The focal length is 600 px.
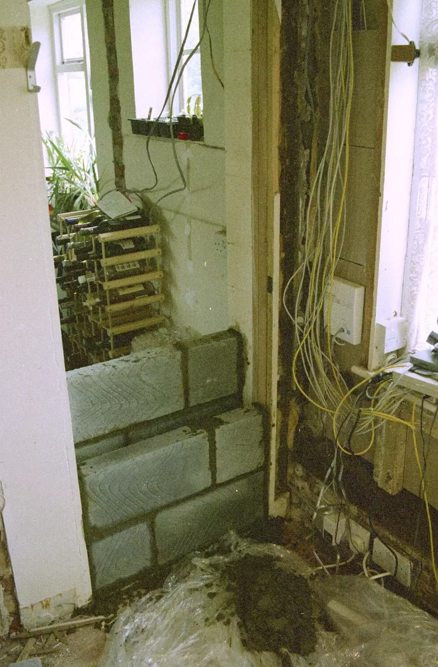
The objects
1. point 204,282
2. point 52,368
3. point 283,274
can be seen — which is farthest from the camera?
point 204,282

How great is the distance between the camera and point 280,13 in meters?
1.93

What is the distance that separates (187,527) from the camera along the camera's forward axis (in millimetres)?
2240

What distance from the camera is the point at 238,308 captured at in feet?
7.66

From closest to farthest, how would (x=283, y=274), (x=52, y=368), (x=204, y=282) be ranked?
1. (x=52, y=368)
2. (x=283, y=274)
3. (x=204, y=282)

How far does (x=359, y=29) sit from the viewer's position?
6.27 feet

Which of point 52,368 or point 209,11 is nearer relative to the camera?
point 52,368

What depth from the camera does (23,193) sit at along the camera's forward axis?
163cm

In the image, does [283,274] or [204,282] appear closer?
[283,274]

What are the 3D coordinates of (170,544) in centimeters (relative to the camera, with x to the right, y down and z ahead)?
(-18, 78, 221)

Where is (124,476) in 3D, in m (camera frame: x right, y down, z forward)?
(-0.32, 0.48, 2.03)

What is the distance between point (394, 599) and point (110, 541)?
3.21 ft

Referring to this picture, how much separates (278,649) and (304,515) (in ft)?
2.22

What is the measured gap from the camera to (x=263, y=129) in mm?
2045

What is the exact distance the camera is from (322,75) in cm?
204

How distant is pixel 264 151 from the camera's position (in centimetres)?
206

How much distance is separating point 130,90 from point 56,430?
2319mm

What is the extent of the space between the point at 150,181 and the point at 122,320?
2.60ft

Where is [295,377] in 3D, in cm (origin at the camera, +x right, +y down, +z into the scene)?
(30, 17, 235)

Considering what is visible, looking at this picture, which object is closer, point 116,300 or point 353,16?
point 353,16

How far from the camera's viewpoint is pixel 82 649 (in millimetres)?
1959

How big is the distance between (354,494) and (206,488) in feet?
1.82

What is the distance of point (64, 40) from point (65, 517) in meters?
4.62
